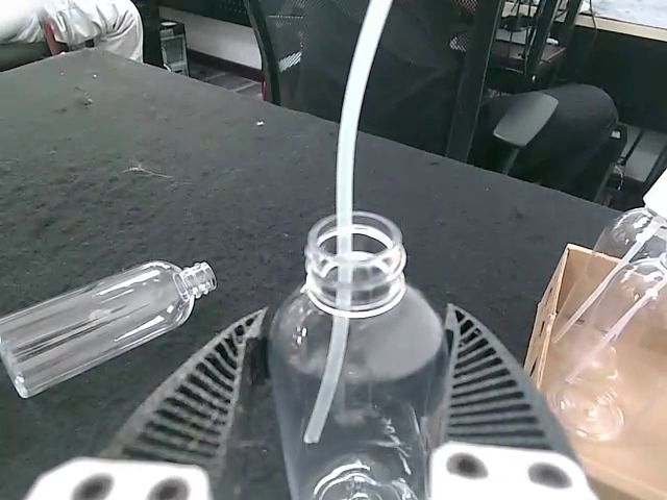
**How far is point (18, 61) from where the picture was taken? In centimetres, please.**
128.1 centimetres or so.

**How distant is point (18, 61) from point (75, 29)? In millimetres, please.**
Estimated: 177 millimetres.

